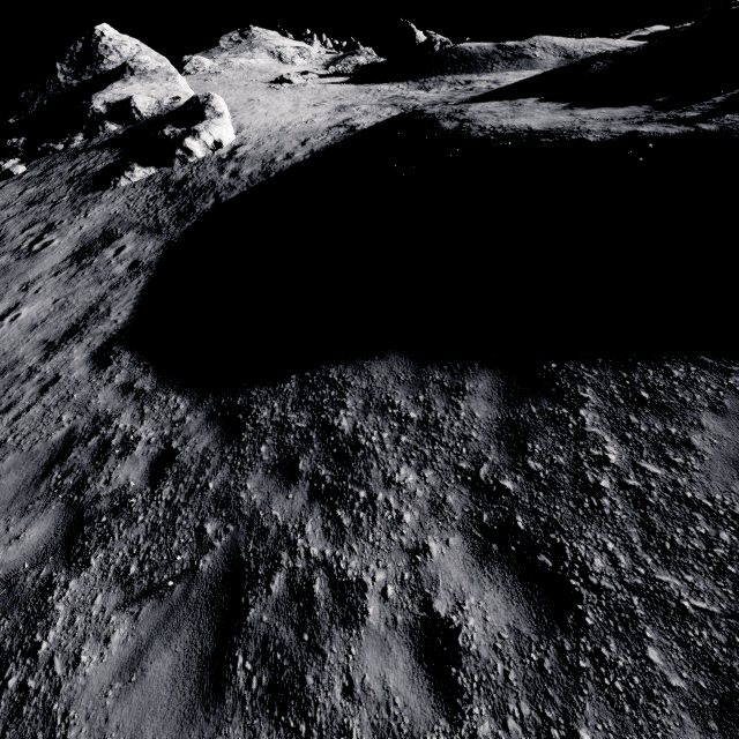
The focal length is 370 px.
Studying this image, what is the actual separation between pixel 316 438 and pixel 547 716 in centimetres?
318

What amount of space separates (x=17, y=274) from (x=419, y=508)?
16.2 metres

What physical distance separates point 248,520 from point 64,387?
18.1 ft

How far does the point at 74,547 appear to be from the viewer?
4332 mm

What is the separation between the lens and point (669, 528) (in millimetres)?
3137

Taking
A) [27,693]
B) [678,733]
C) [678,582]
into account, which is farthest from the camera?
[27,693]

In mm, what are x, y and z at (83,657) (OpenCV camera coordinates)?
(-2657, 2679, 3436)

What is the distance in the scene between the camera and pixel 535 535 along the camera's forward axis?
3342mm

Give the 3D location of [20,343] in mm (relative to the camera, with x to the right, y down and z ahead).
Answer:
(-8434, -627, 8922)

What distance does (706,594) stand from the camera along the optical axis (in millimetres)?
2797

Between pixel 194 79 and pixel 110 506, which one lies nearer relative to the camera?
pixel 110 506

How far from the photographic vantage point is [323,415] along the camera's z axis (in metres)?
4.85

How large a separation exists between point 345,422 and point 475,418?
5.17ft

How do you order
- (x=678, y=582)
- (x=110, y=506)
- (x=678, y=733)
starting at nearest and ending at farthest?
(x=678, y=733) → (x=678, y=582) → (x=110, y=506)

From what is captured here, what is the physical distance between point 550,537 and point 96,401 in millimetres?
7182

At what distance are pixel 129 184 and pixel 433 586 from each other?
74.5ft

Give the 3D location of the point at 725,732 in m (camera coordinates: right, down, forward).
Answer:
(2.25, 2.29, 2.33)

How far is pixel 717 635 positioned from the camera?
2633 millimetres

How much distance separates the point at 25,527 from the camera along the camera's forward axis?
185 inches

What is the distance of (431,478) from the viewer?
12.9ft

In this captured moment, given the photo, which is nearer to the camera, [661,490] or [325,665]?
[325,665]

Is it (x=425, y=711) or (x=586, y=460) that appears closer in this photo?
(x=425, y=711)

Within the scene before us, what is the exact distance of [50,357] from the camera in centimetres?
803
